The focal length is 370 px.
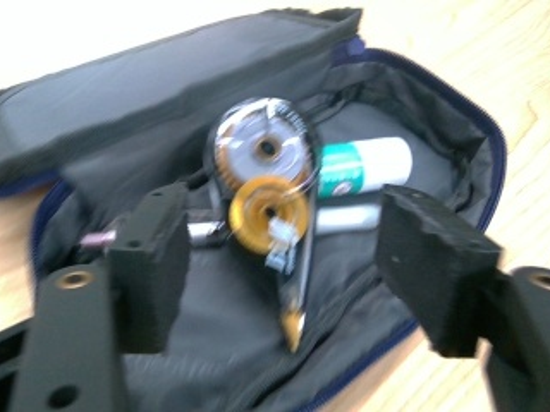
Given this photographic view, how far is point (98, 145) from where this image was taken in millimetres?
148

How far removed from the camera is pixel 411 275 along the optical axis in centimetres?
8.7

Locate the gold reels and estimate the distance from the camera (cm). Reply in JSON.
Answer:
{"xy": [270, 187], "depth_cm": 14.5}

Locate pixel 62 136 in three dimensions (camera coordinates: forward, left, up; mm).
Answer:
(142, 84, 28)

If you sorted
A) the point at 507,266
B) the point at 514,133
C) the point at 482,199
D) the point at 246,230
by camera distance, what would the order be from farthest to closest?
the point at 514,133 → the point at 507,266 → the point at 482,199 → the point at 246,230

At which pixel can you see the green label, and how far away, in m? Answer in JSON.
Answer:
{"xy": [339, 169], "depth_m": 0.178}

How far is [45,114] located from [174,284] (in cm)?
13.2

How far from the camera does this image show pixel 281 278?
14.2 cm

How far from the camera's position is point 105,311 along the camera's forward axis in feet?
0.197

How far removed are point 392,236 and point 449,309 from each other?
0.025m

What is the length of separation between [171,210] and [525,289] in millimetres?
72

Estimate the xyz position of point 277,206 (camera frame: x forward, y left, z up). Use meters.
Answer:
(0.144, -0.001, 0.000)

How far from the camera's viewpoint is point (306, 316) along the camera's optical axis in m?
0.150

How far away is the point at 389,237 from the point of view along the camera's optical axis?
9.7cm

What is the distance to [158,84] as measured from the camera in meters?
0.169

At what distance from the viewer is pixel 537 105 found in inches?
10.84

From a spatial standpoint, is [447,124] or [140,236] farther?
[447,124]

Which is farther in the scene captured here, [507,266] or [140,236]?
[507,266]
